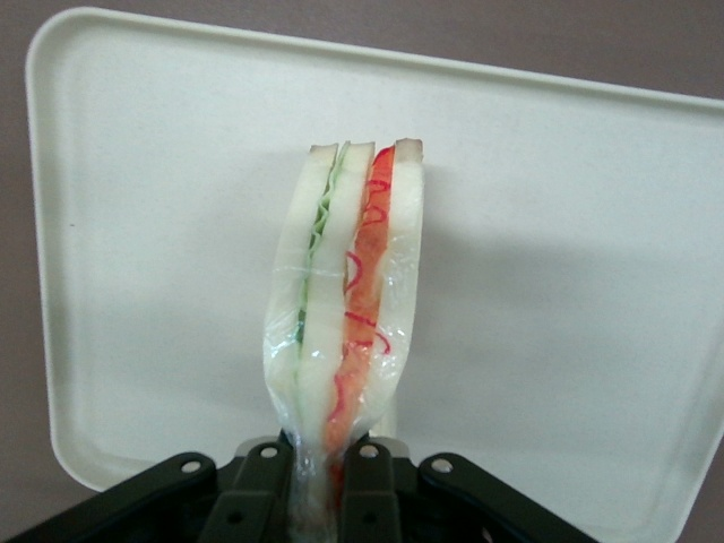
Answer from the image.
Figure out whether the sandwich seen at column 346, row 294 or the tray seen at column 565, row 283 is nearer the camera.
The nearer one is the sandwich.
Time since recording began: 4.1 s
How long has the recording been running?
4.1 seconds
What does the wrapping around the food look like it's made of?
It looks like thin, clear plastic film.
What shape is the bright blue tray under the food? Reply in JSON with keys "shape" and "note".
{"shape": "rectangle with rounded corners", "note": "The tray is off-white, not bright blue."}
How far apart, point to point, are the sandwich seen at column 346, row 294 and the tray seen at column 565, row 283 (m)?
Around 0.150 meters, point to point.
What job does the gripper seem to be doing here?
Picking up or placing a sandwich
